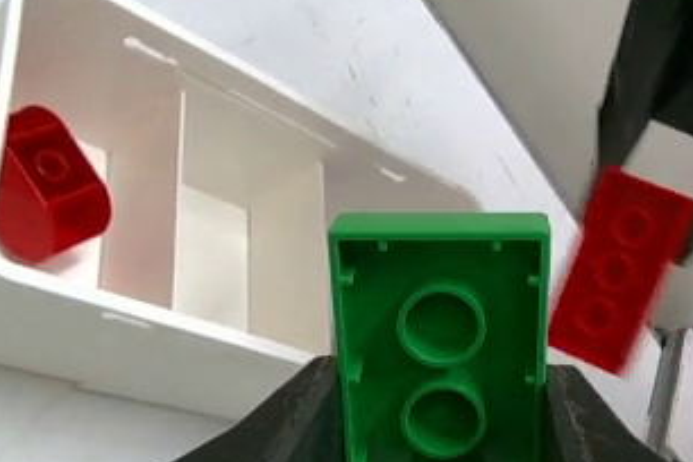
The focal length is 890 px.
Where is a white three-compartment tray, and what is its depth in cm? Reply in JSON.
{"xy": [245, 184], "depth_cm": 48.5}
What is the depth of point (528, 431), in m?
0.140
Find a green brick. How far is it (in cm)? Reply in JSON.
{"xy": [440, 295], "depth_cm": 13.3}
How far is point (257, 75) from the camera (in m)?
0.417
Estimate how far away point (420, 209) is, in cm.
53.4
